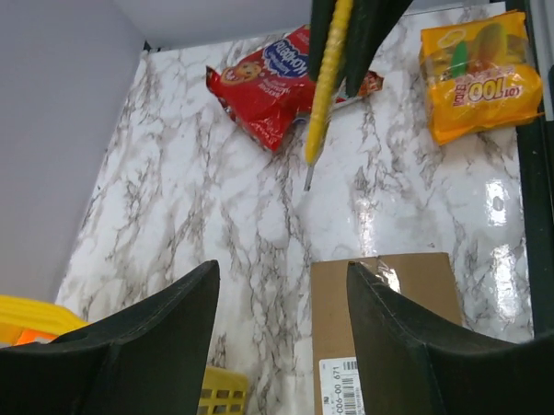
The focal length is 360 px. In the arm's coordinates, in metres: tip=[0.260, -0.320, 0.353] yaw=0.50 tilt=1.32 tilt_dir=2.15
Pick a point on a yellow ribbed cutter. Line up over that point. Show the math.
Yellow ribbed cutter: at (338, 28)
Spot straight below the gripper: (371, 351)
Gap right in the image: about 0.034 m (as if seen from straight overhead; perspective puts the point's pixel left of the landing spot)
Gap up in the image: about 0.103 m
Image right, in the arm's axes = (cos(yaw), sin(yaw)) = (cos(0.50), sin(0.50)) = (0.878, 0.479)
Image up, in the arm's axes = (-sin(yaw), cos(yaw)) = (-0.479, 0.878)
Move = gap right * image right + gap up * image up = 0.034 * (0.878, 0.479) + 0.103 * (-0.479, 0.878) = (-0.019, 0.107) m
Goal = tip + move = (0.260, -0.320) + (-0.019, 0.107) = (0.241, -0.213) m
Distance to move = sqrt((-0.019)^2 + 0.107^2) = 0.109 m
Lined up before the move (within 0.02 m)? 0.109 >= 0.02, so no
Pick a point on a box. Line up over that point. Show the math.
Box: at (401, 270)
Spot straight below the gripper: (371, 351)
Gap right in the image: about 0.048 m
Gap up in the image: about 0.066 m
Image right, in the arm's axes = (cos(yaw), sin(yaw)) = (cos(0.50), sin(0.50)) = (0.878, 0.479)
Image up, in the arm's axes = (-sin(yaw), cos(yaw)) = (-0.479, 0.878)
Move = gap right * image right + gap up * image up = 0.048 * (0.878, 0.479) + 0.066 * (-0.479, 0.878) = (0.011, 0.081) m
Goal = tip + move = (0.260, -0.320) + (0.011, 0.081) = (0.271, -0.239) m
Distance to move = sqrt(0.011^2 + 0.081^2) = 0.082 m
Lined up before the move (within 0.02 m)? 0.082 >= 0.02, so no
